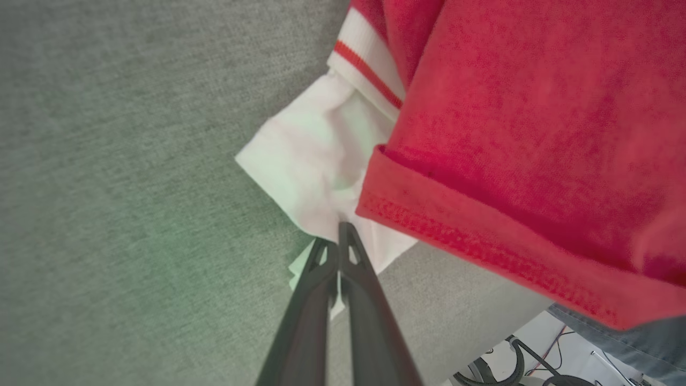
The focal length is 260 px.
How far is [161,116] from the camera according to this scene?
0.095m

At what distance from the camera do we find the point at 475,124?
93 millimetres

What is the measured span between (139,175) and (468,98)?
0.407 feet

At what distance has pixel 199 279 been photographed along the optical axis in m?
0.116

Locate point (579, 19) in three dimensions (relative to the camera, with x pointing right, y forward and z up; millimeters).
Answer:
(79, 82, 56)

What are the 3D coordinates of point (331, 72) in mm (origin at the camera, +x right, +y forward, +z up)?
(-5, 108, 47)

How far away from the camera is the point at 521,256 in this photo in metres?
0.087

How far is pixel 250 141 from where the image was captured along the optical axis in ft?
0.350

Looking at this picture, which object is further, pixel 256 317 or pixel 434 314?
pixel 434 314

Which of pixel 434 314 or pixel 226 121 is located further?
pixel 434 314

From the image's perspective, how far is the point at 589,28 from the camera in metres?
0.082

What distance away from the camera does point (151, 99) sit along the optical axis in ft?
0.303

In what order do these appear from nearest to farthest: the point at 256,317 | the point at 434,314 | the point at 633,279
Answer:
the point at 633,279 < the point at 256,317 < the point at 434,314

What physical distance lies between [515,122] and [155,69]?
0.129m

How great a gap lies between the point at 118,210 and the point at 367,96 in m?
0.108

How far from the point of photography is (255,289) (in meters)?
0.127

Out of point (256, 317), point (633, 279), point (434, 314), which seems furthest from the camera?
point (434, 314)

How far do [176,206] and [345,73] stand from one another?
8.7cm

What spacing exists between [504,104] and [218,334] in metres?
0.160

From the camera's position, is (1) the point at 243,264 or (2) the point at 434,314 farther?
(2) the point at 434,314

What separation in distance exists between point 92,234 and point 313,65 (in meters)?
0.109

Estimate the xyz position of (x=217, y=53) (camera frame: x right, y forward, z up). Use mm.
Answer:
(-46, 96, 49)

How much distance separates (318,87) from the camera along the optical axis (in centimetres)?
10.7
